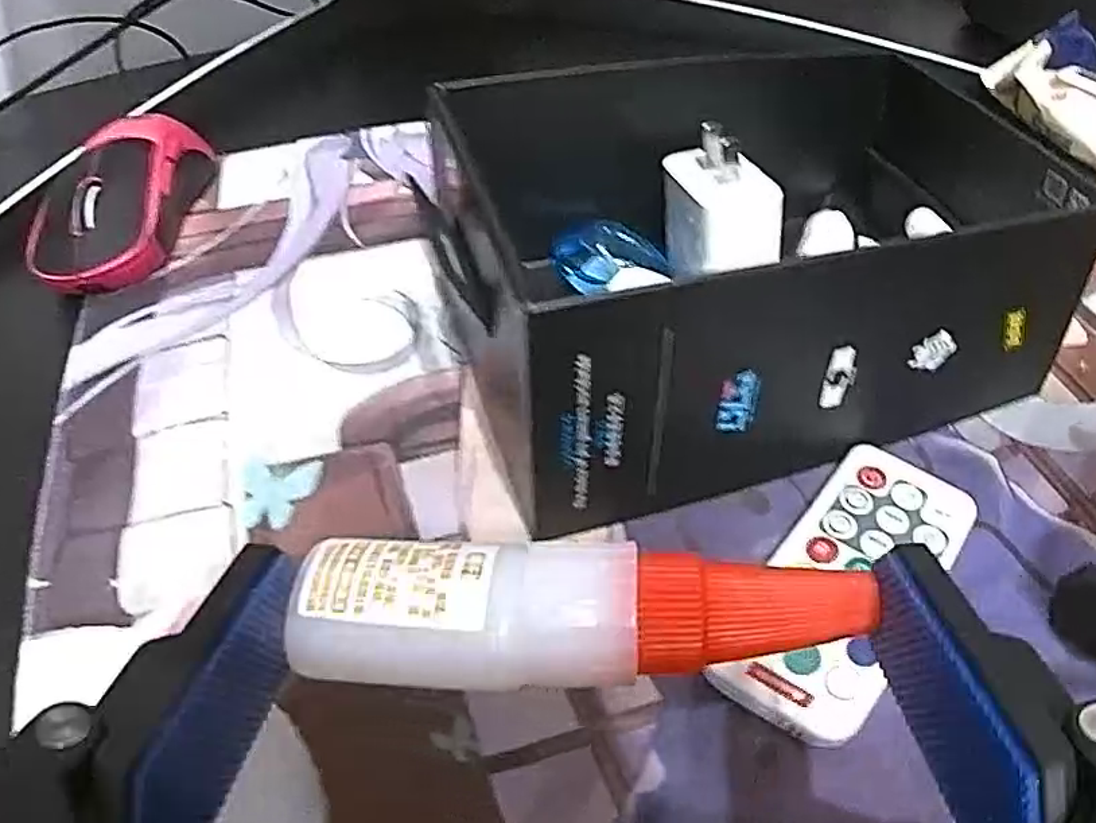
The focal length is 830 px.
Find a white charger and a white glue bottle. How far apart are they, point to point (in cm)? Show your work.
White charger: at (722, 202), depth ≈ 24.0 cm
White glue bottle: at (377, 609), depth ≈ 10.5 cm
Difference in the image plane ≈ 10.1 cm
Depth difference = 24.0 − 10.5 = 13.5 cm
Straight-line distance = √(difference in the image plane² + depth difference²) = √(10.1² + 13.5²) = 16.9 cm
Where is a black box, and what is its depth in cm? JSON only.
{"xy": [661, 396], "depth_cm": 18.1}
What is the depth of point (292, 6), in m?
0.489
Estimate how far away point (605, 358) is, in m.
0.168
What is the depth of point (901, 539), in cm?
19.2
